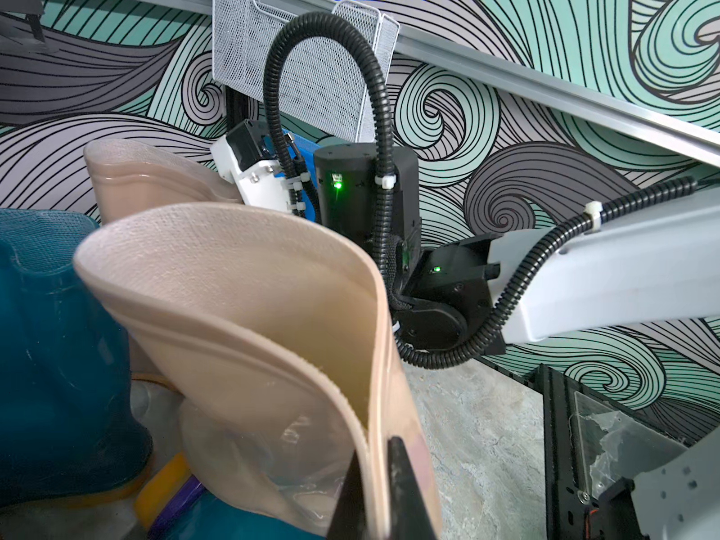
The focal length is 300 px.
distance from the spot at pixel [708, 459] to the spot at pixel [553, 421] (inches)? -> 10.5 inches.
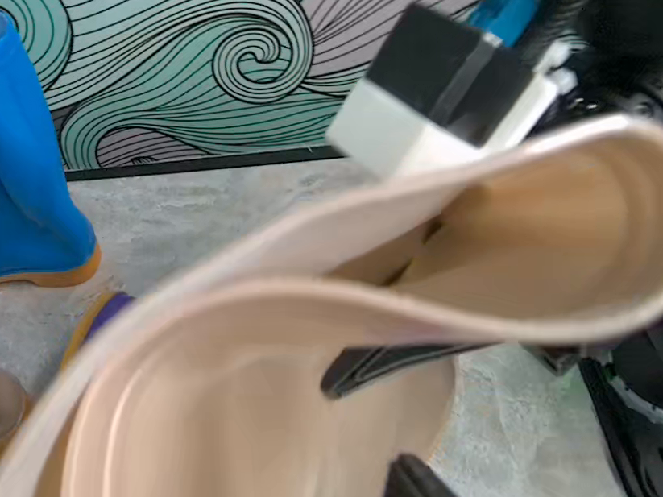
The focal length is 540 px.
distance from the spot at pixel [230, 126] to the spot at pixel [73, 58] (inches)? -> 8.2 inches.
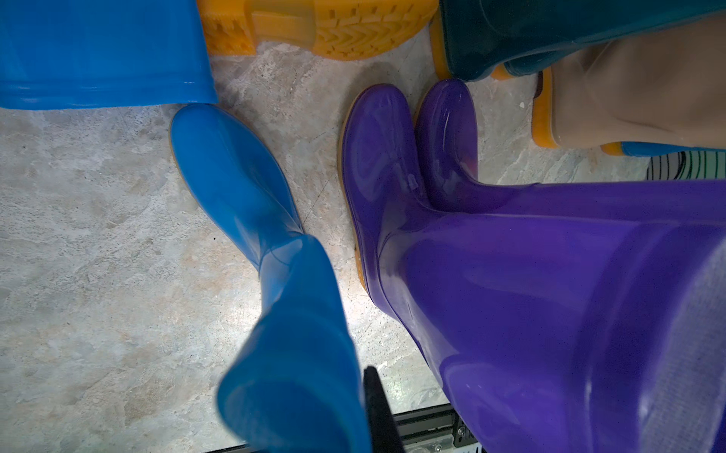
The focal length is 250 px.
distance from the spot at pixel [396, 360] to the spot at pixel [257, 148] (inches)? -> 12.9 inches.
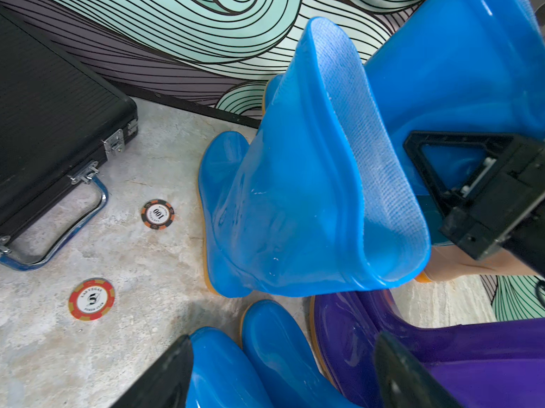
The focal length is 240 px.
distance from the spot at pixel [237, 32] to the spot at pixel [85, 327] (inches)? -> 15.9 inches.
